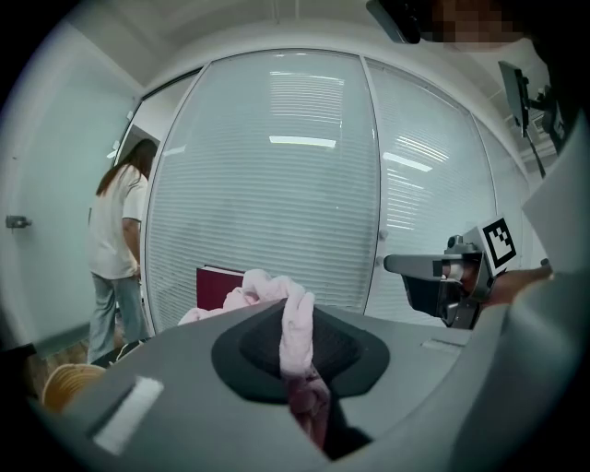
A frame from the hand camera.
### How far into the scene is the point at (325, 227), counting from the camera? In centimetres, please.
Approx. 51.7 cm

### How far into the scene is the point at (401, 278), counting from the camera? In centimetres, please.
Approx. 50.0 cm

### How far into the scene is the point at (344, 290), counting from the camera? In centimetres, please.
Approx. 51.3 cm

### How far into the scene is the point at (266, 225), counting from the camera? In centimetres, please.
Approx. 52.5 cm

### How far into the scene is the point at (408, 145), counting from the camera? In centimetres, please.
Approx. 50.7 cm

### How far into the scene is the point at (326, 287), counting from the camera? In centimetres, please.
Approx. 51.6 cm

